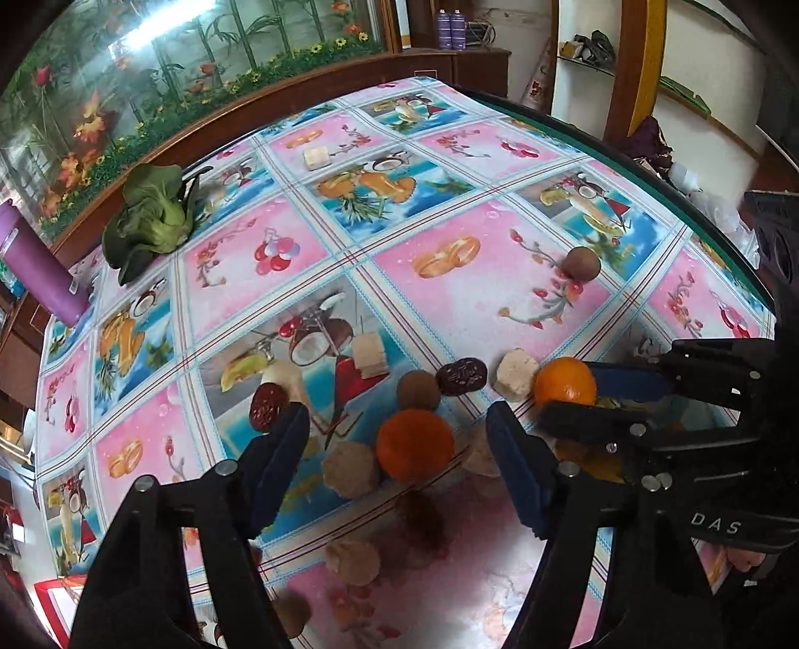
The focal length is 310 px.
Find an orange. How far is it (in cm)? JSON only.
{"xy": [414, 447], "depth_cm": 11.9}
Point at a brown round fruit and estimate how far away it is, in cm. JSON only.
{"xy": [417, 388], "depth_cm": 14.3}
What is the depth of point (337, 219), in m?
0.245
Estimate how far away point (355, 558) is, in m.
0.107
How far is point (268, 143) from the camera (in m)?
0.354
